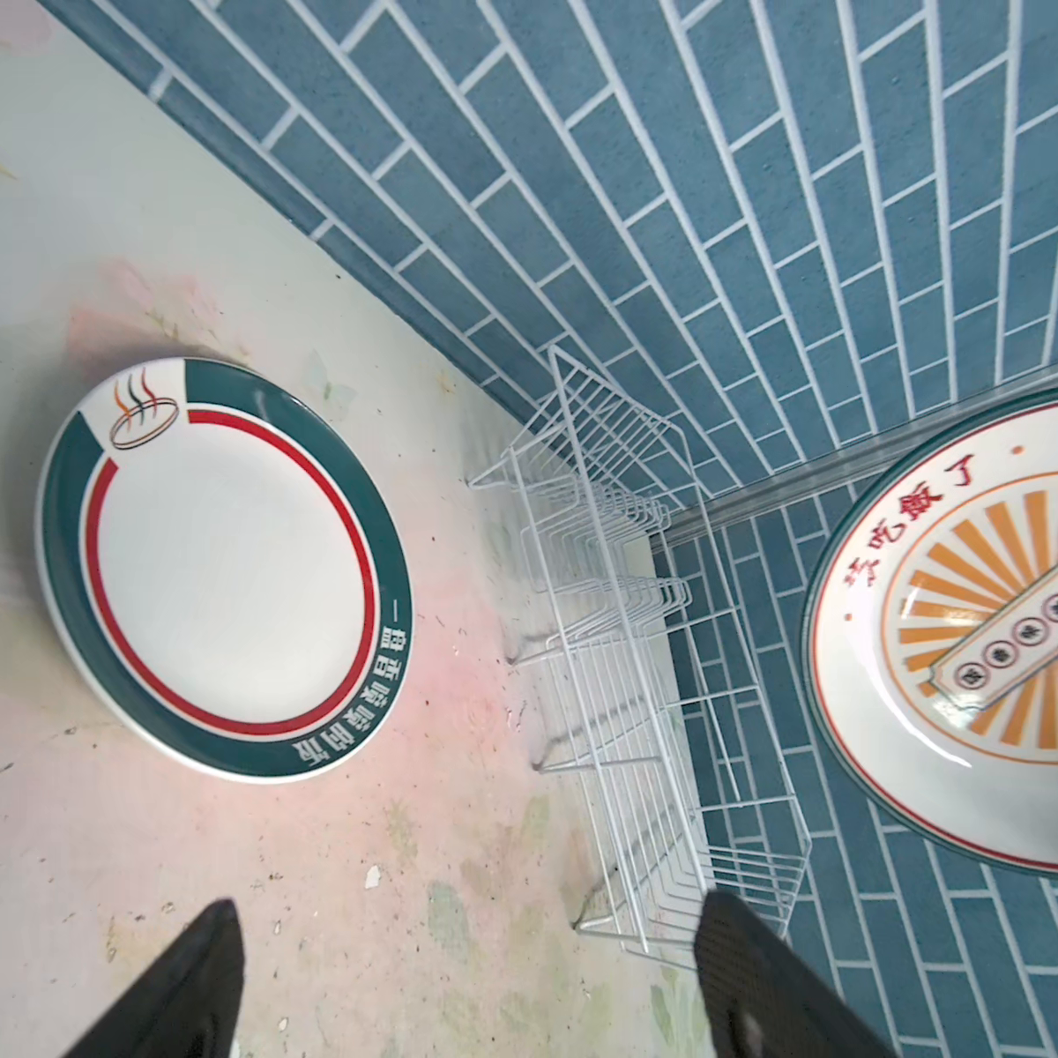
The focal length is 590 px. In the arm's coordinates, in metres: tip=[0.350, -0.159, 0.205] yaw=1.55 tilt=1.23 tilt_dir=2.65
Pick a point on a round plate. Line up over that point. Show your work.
Round plate: pixel (224, 578)
Spot straight below the gripper: (17, 924)
Error right in the image: about 0.043 m
Error up in the image: about 0.141 m
Image right, in the arm's axes = (cos(yaw), sin(yaw)) = (cos(1.55), sin(1.55)) = (0.021, 1.000)
Image up, in the arm's axes = (-sin(yaw), cos(yaw)) = (-1.000, 0.021)
Move = error right * image right + error up * image up = 0.043 * (0.021, 1.000) + 0.141 * (-1.000, 0.021) = (-0.140, 0.046) m
Target = tip + move = (0.350, -0.159) + (-0.140, 0.046) = (0.210, -0.113) m
Distance to move = sqrt((-0.140)^2 + 0.046^2) = 0.147 m
Lined up before the move (within 0.02 m)? 0.147 >= 0.02, so no
